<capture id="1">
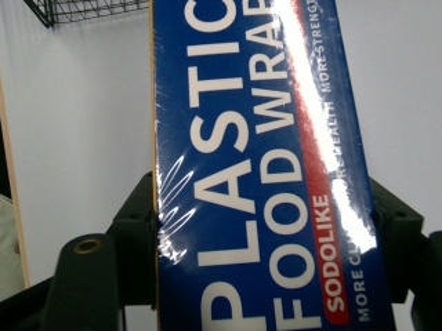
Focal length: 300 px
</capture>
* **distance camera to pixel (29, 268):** 0.251 meters
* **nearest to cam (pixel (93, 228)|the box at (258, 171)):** the box at (258, 171)
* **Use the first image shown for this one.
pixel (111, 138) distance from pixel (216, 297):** 0.232 meters
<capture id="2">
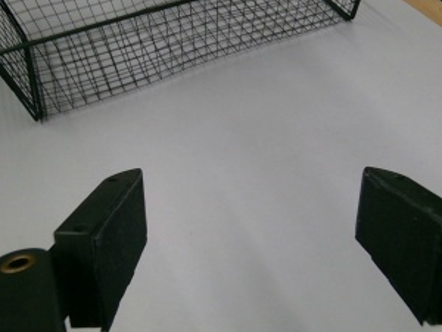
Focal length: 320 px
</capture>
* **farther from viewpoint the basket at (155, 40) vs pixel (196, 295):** the basket at (155, 40)
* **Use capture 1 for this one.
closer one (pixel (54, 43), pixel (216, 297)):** pixel (216, 297)
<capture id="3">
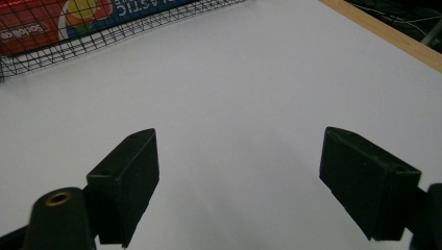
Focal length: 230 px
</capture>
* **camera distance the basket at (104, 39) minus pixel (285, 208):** 0.113 meters
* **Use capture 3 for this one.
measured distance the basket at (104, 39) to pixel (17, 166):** 0.184 meters
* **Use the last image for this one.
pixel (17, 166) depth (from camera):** 0.202 meters
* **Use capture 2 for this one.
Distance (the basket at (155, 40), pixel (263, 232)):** 0.255 meters
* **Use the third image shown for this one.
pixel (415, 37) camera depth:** 1.363 meters
